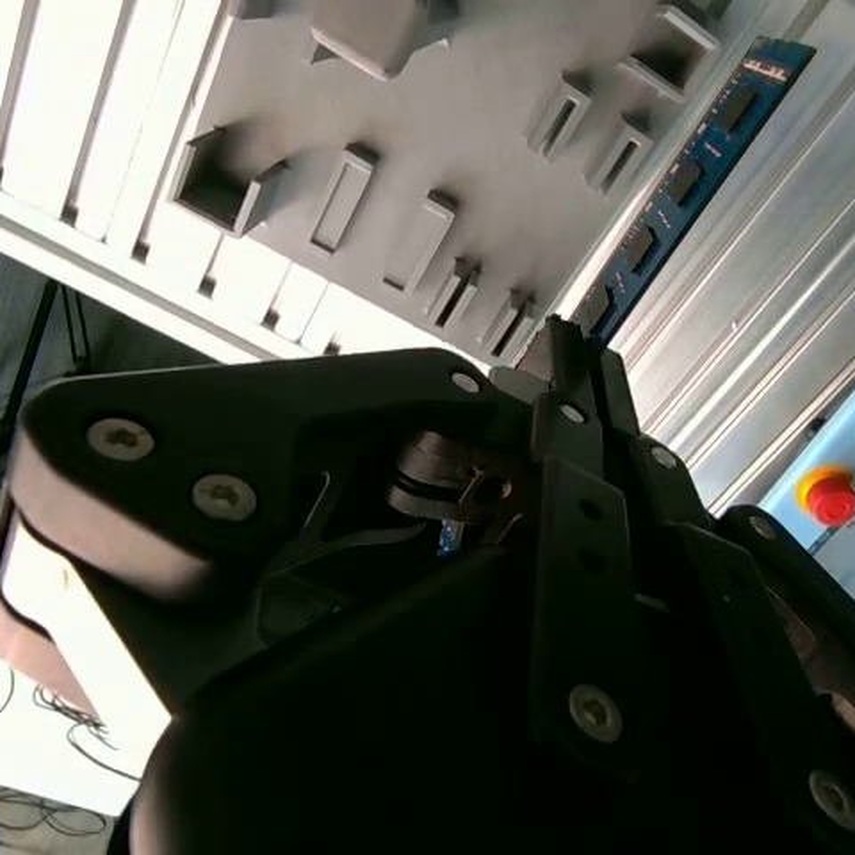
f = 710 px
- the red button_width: 3 cm
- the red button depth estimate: 42 cm
